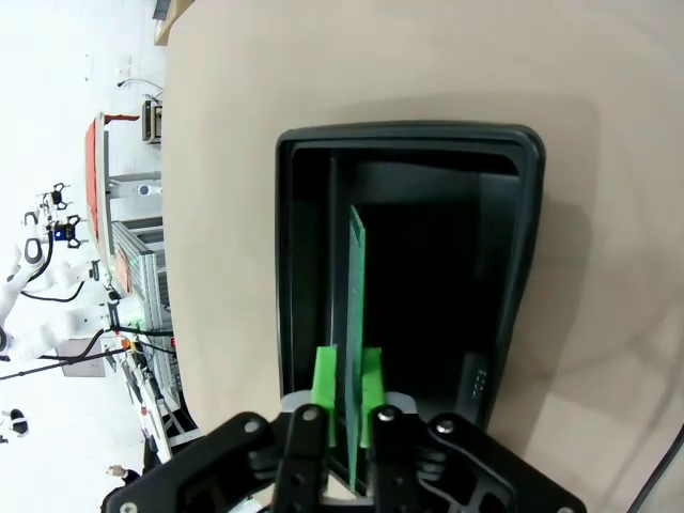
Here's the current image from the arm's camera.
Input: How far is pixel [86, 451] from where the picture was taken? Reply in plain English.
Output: From where the picture was taken, pixel [86, 451] is about 95.5in away.
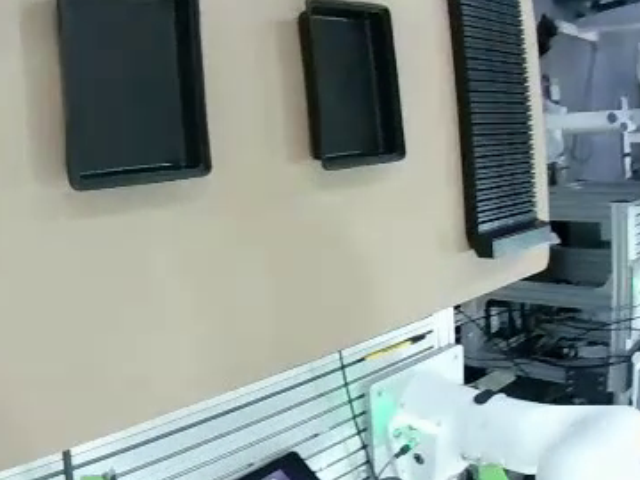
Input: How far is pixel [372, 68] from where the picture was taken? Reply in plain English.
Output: From where the picture was taken, pixel [372, 68] is about 30.1in away.
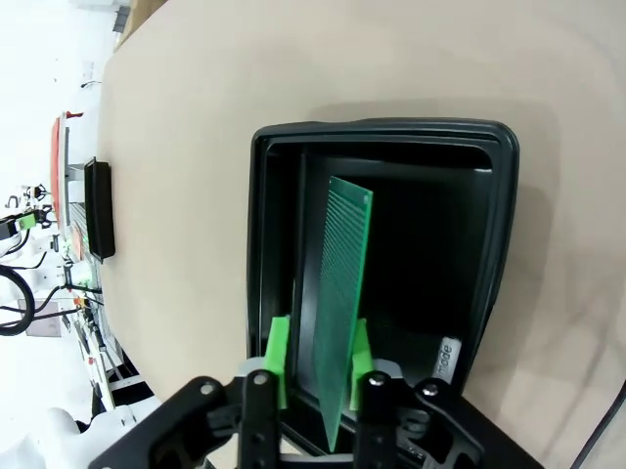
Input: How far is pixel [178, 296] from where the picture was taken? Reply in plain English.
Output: From where the picture was taken, pixel [178, 296] is about 14.4in away.
